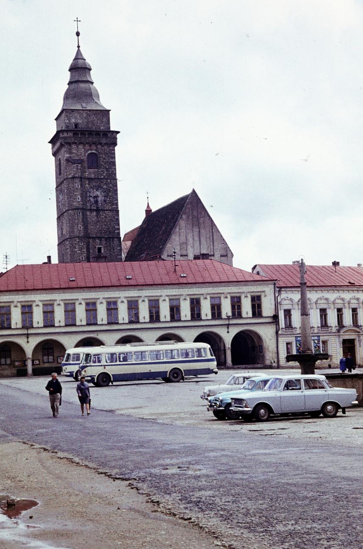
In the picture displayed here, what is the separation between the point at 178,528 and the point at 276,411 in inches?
625

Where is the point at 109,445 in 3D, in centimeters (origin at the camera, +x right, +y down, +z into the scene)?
(-159, 379, 1791)

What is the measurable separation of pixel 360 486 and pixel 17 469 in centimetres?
701

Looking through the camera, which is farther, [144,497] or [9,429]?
[9,429]

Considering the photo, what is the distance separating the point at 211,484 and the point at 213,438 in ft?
22.7

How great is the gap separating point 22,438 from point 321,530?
1397 cm

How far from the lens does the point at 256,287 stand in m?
74.3

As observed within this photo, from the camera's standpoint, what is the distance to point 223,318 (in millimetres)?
72765

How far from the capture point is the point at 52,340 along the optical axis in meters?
70.1

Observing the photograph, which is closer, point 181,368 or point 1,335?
point 181,368

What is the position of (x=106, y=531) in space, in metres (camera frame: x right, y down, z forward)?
(-0.85, 2.93, 9.18)

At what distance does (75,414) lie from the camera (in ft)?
95.5

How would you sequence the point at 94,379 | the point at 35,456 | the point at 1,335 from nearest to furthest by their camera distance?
1. the point at 35,456
2. the point at 94,379
3. the point at 1,335

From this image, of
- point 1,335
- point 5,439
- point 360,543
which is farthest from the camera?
point 1,335

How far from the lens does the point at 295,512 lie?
9.30 m

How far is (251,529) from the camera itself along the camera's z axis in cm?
873

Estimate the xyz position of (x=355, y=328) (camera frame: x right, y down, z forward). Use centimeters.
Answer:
(1665, 514, 7788)

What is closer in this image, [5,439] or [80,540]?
[80,540]

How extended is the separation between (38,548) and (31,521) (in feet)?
5.28

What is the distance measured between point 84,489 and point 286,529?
14.8ft

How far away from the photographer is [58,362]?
7047 centimetres

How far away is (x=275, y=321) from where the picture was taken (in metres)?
73.8

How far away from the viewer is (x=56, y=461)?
1592 cm
